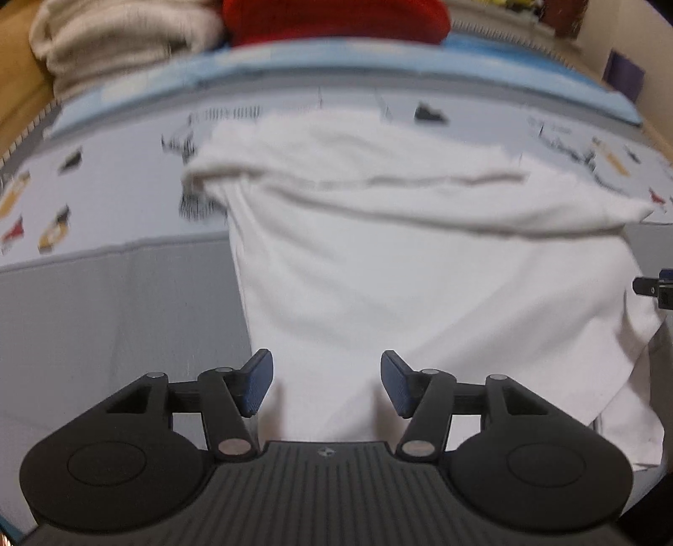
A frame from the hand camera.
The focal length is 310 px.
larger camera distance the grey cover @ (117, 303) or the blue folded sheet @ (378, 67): The blue folded sheet.
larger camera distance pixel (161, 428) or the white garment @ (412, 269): The white garment @ (412, 269).
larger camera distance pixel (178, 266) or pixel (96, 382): Pixel (178, 266).
